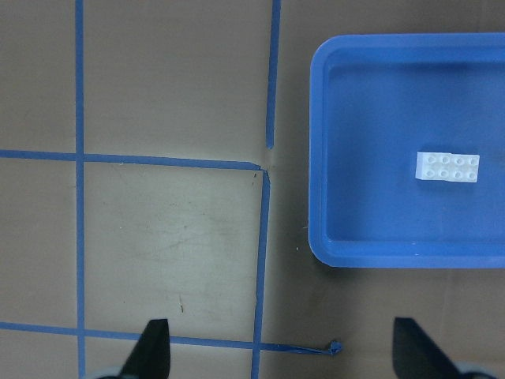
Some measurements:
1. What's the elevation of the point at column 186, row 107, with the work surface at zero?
0.000 m.
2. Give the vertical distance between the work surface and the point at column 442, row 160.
0.022 m.
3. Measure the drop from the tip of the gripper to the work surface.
0.307 m.
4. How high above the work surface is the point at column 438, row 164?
0.021 m.
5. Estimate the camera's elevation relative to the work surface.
0.460 m.
